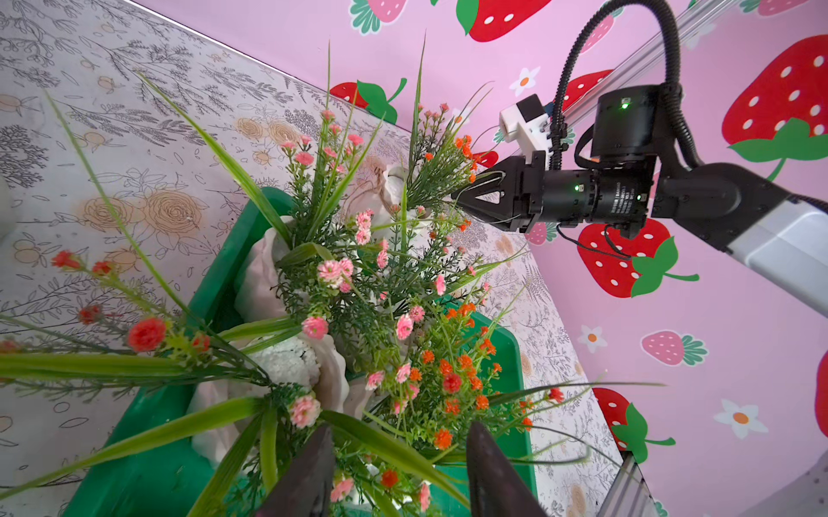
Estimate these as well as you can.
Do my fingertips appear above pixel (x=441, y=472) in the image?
Yes.

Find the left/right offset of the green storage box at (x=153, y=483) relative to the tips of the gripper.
6.2 in to the left.

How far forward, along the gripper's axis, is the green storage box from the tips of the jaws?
~1.7 in.

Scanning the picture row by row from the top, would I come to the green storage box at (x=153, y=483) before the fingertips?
No.

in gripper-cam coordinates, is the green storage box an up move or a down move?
Down.

